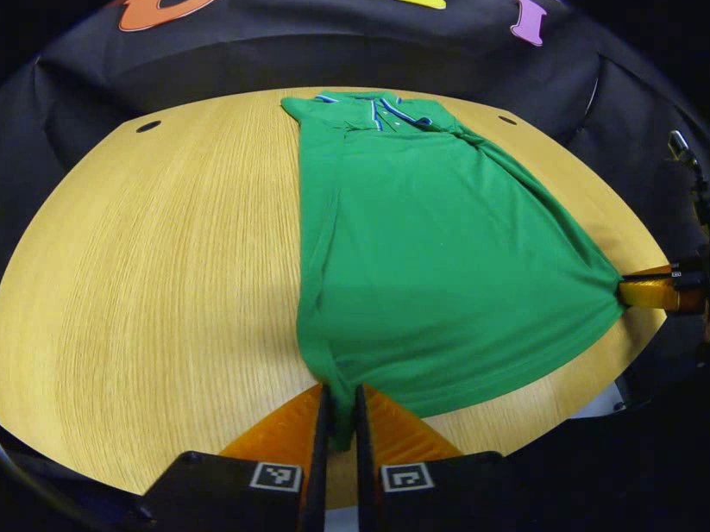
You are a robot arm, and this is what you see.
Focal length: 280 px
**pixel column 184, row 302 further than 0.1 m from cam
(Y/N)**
Y

